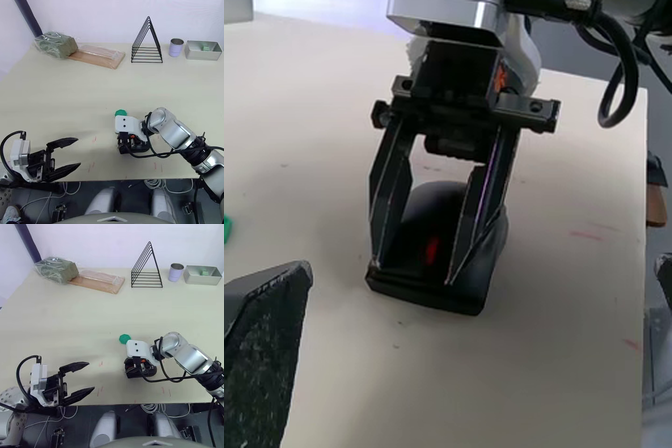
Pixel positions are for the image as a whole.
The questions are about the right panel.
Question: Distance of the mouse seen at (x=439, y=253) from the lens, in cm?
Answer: 25.3 centimetres.

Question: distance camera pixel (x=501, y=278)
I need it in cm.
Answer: 27.1 centimetres.

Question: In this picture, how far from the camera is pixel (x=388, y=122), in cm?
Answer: 25.5 centimetres.

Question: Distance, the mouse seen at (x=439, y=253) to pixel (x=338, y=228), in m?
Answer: 0.072 metres.

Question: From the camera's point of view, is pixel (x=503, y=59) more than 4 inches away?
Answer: Yes.

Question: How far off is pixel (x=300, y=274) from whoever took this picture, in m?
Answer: 0.096 metres.

